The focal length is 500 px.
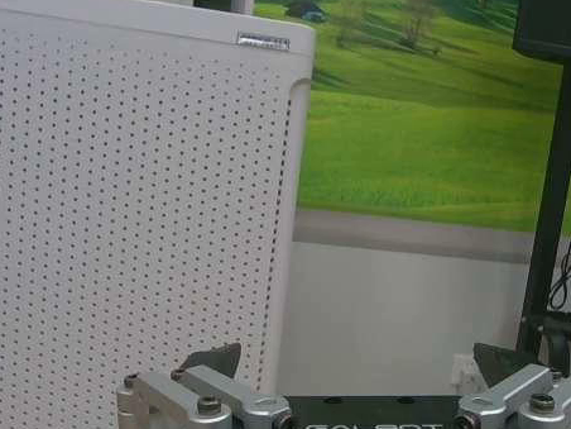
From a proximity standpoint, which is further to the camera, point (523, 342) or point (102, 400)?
point (523, 342)

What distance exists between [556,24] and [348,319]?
2.668 ft

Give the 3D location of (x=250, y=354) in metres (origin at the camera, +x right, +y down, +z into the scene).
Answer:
(-0.051, 0.208, 0.735)

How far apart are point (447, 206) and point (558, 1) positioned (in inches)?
20.22

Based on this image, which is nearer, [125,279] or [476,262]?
[125,279]

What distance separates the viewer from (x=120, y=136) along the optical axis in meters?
0.709

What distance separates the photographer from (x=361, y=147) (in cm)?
123.5

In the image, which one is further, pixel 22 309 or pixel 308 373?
pixel 308 373

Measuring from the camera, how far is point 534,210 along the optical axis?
124.2 centimetres

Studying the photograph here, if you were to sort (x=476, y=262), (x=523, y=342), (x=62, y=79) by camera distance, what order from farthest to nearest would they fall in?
1. (x=476, y=262)
2. (x=523, y=342)
3. (x=62, y=79)

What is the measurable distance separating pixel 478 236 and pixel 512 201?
0.125 meters

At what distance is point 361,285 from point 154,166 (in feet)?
2.338

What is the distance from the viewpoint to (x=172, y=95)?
2.315ft

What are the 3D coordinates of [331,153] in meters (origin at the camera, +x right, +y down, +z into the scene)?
(0.116, -0.149, 1.238)

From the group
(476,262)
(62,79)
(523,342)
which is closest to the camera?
(62,79)

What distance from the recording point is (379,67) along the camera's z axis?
1.219 metres

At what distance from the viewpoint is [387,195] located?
4.082 ft

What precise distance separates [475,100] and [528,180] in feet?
0.815

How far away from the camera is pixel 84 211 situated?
2.354 feet

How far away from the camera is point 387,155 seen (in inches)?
48.68

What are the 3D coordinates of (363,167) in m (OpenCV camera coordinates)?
(0.195, -0.116, 1.239)

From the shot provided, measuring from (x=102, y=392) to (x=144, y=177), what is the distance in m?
0.320

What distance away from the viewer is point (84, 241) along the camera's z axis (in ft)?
2.365
